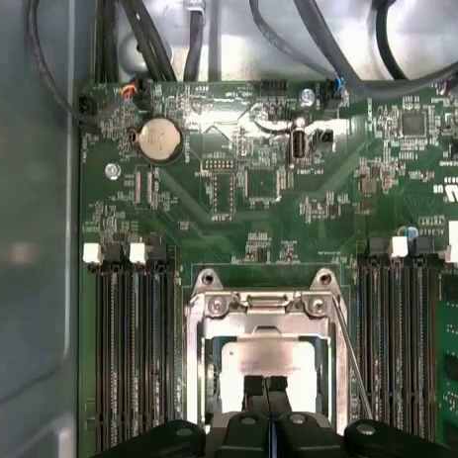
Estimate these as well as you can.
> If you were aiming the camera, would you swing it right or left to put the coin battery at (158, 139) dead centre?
left
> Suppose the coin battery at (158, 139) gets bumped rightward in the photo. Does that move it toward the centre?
yes
